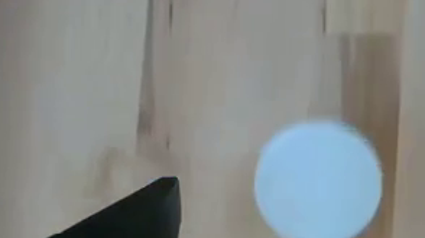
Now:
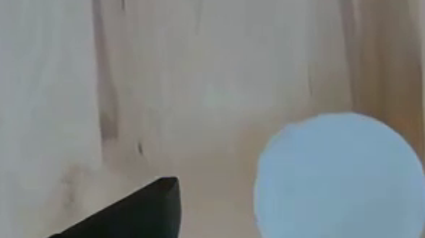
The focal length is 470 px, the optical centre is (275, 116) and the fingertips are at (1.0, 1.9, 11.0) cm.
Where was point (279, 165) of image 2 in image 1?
[277, 155]
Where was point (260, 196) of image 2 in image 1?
[260, 186]
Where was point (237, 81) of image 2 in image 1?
[251, 98]
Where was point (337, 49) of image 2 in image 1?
[334, 81]
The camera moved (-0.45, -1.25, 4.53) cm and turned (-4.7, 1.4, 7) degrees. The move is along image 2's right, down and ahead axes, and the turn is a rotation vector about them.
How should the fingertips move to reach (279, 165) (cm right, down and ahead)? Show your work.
Same point in image 1: (277, 155)
Lens distortion: small
Without the rotation = (277, 155) rotated by (4.7, -1.4, -7) degrees = (268, 117)
Disparity in y = 117 − 165 = -48 px
Pixels from centre = 117 − 116 = 1 px
Depth = (focal length × move down − pixels from centre × move ahead) ÷ disparity = (470 × (-1.25) − 1 × 4.53) ÷ (-48) = (-587.5 − 4.53) ÷ (-48) = -592.03 ÷ (-48) = 12.3 cm
Right of the camera = (x − centre x) × depth ÷ focal length = (279 − 275) × 12.3 ÷ 470 = 0.1 cm
Down from the camera = (y − centre y) × depth ÷ focal length = (165 − 116) × 12.3 ÷ 470 = 1.3 cm
From the fingertips = (right, down, depth) − fingertips = (0.1, 1.3, 12.3) − (1.0, 1.9, 11.0) = (-0.9, -0.6, 1.3) cm
Between the fingers? no
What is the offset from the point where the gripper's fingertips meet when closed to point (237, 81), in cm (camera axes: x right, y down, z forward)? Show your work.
Same point in image 1: (251, 98)
Lens distortion: small
Without the rotation = (251, 98) rotated by (4.7, -1.4, -7) degrees = (235, 63)
Disparity in y = 63 − 81 = -18 px
Pixels from centre = 63 − 116 = -53 px
Depth = (focal length × move down − pixels from centre × move ahead) ÷ disparity = (470 × (-1.25) − (-53) × 4.53) ÷ (-18) = (-587.5 − (-240.09)) ÷ (-18) = -347.41 ÷ (-18) = 19.3 cm
Right of the camera = (x − centre x) × depth ÷ focal length = (237 − 275) × 19.3 ÷ 470 = -1.6 cm
Down from the camera = (y − centre y) × depth ÷ focal length = (81 − 116) × 19.3 ÷ 470 = -1.4 cm
From the fingertips = (right, down, depth) − fingertips = (-1.6, -1.4, 19.3) − (1.0, 1.9, 11.0) = (-2.6, -3.3, 8.3) cm
Between the fingers? no
